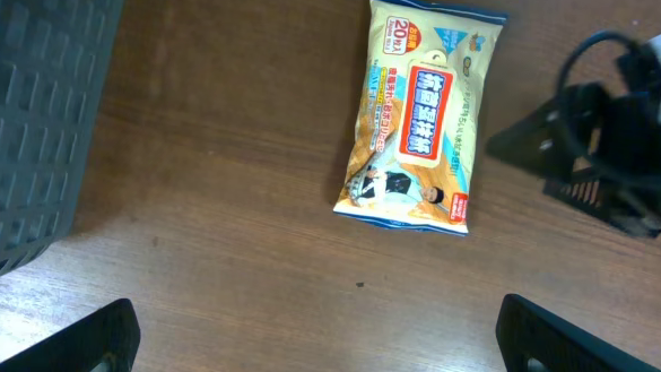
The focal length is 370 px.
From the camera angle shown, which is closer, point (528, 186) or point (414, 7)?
point (414, 7)

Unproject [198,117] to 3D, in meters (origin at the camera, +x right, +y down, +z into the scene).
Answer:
(-0.136, -0.071, 0.373)

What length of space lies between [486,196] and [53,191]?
416mm

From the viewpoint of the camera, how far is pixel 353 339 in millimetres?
384

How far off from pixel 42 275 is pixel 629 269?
2.036ft

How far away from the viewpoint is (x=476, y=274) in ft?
1.285

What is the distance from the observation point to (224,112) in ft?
1.228

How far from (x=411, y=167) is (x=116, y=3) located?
0.325 meters

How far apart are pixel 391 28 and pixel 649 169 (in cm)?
23.4

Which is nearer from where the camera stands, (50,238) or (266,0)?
(50,238)

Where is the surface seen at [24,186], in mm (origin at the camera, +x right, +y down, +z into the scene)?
(-233, 0, 270)

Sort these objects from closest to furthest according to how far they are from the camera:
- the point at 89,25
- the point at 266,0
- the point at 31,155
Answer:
1. the point at 31,155
2. the point at 89,25
3. the point at 266,0

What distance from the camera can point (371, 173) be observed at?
0.349m

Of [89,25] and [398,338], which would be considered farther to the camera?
[398,338]

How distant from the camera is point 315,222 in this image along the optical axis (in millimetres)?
381

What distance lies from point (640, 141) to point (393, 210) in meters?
0.189

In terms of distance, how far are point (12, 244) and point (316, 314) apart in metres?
0.270

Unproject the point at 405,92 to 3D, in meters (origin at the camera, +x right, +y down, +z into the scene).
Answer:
(0.071, -0.089, 0.350)

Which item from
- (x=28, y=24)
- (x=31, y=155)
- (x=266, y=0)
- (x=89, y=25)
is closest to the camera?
(x=28, y=24)

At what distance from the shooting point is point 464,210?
0.366 metres

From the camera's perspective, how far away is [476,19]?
0.367 metres

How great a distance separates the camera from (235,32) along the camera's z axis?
374mm

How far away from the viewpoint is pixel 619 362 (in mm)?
63
